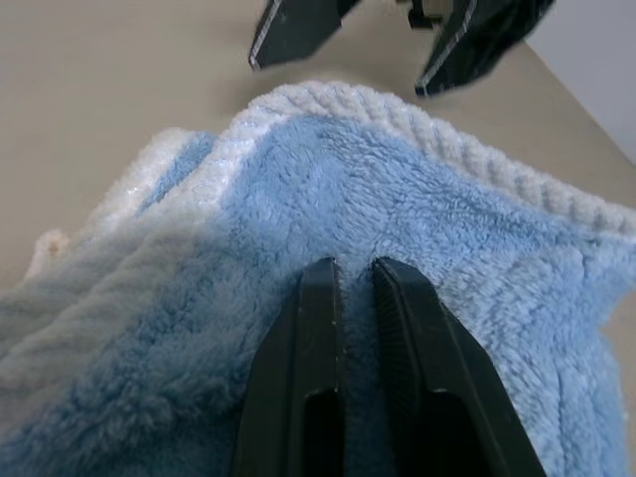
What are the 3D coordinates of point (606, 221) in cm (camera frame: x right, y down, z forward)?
(7.2, -0.5, 9.6)

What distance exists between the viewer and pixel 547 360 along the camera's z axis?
8.2cm

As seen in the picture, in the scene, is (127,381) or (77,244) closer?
(127,381)

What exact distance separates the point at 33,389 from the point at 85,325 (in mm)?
11

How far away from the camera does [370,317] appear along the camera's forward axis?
0.303 ft

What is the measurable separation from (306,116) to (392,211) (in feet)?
0.112

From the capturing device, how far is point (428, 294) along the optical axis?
0.255 ft

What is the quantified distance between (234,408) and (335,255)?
4.6cm

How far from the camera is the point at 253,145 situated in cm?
9.8

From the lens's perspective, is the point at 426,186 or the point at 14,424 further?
the point at 426,186

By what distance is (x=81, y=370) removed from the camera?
6.0 centimetres

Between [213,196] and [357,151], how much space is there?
41mm

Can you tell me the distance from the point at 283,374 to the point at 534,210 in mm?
77

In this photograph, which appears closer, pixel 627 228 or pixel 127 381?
pixel 127 381

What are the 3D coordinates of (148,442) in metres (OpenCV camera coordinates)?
(-0.026, 0.031, 0.060)

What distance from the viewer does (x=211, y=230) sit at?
3.32 inches

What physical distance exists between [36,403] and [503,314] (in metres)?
0.088

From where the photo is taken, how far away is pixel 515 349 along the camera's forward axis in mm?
82

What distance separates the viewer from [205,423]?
6.5cm

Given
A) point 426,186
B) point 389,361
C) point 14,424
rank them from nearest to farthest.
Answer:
point 14,424 < point 389,361 < point 426,186

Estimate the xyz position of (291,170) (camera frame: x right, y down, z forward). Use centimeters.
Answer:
(-0.6, -1.9, 10.3)

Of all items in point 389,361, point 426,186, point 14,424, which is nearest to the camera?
point 14,424

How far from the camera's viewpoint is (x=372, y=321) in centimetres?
9.2
